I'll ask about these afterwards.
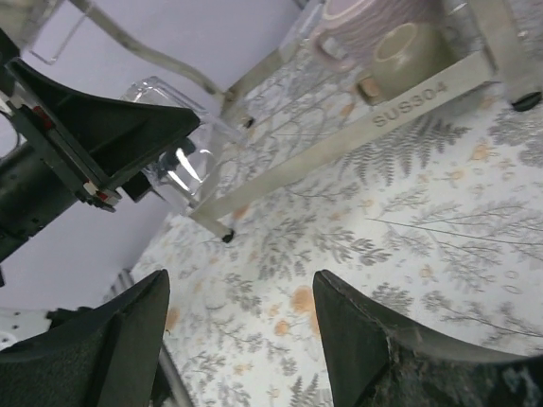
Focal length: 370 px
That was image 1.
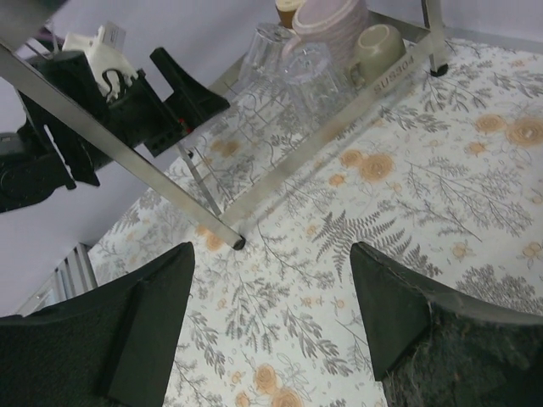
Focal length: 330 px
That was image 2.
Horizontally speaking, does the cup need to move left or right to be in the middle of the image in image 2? left
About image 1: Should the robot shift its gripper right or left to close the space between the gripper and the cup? right
